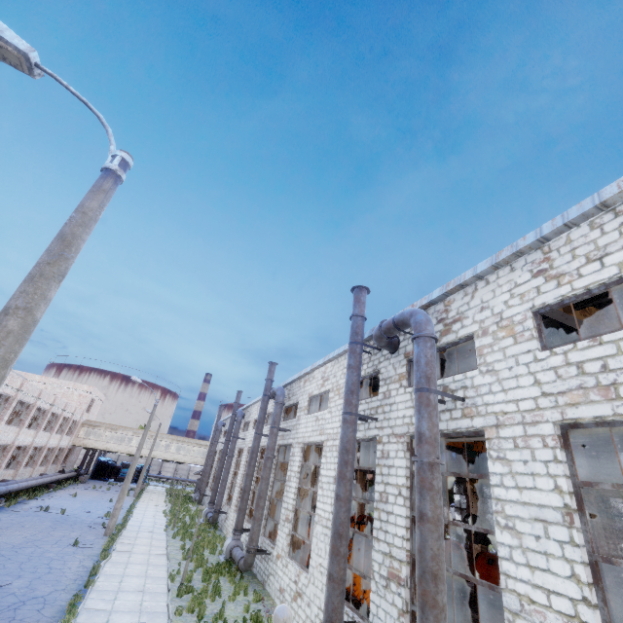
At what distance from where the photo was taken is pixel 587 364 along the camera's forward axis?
5.90m

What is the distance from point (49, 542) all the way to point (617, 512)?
5364 centimetres

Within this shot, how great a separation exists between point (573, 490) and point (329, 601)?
24.1ft

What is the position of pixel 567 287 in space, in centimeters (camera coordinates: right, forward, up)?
(548, 668, 51)

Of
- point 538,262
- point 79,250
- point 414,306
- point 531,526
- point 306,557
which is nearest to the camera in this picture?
point 79,250

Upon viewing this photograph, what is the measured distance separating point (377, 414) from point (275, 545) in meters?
10.6

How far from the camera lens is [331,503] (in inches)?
498

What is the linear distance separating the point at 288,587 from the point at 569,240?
55.1 ft

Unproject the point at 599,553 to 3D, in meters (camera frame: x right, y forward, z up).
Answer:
(16.45, 17.81, -13.83)

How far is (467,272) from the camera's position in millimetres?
9250

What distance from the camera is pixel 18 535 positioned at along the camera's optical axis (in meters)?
17.8

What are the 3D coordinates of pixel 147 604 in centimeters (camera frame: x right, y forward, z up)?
(-647, 1228, -1157)

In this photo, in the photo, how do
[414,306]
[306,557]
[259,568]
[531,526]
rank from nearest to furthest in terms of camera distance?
[531,526] → [414,306] → [259,568] → [306,557]

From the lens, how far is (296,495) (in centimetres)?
1627

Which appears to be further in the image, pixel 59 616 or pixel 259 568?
pixel 259 568

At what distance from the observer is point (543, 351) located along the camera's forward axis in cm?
672

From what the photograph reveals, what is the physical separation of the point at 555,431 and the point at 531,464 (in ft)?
2.77

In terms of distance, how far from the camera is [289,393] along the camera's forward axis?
2216cm

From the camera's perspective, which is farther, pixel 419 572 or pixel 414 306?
pixel 414 306

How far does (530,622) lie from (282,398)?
1582 cm

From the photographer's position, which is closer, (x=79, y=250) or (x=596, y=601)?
(x=79, y=250)

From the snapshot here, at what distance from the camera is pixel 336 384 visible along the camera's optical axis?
15.6 metres

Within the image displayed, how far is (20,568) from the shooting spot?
1373cm
